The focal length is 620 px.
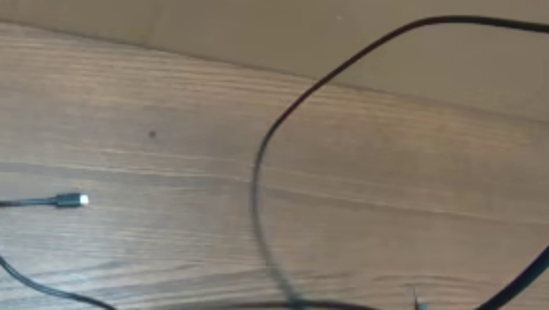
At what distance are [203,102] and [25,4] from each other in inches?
8.66

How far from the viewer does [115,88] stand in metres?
0.671

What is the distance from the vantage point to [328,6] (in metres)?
0.704

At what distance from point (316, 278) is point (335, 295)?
0.094 ft

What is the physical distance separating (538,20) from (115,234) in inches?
21.64

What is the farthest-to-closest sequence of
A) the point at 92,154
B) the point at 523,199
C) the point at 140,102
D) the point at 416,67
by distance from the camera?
the point at 523,199 → the point at 416,67 → the point at 140,102 → the point at 92,154

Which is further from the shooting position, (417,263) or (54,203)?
(417,263)

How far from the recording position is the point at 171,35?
0.708 metres

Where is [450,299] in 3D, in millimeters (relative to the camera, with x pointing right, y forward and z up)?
(212, 772, -176)

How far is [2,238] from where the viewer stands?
1.778 feet

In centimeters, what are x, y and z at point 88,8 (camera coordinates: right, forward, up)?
(-19.6, 64.6, 15.4)

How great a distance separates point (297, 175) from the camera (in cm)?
74.2

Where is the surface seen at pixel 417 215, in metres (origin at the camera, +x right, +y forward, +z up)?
(0.179, 0.809, -0.077)

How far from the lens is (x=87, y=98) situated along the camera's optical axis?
2.129 ft

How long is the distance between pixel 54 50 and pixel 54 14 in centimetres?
3.8

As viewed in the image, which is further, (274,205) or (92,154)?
(274,205)

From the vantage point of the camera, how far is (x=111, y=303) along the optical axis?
0.567 metres

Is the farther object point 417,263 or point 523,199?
point 523,199

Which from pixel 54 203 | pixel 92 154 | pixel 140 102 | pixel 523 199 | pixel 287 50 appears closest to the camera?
pixel 54 203

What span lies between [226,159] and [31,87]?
0.736 feet

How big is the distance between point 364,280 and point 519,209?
0.311m

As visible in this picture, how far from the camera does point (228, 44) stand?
73.7cm

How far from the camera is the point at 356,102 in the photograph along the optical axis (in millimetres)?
845
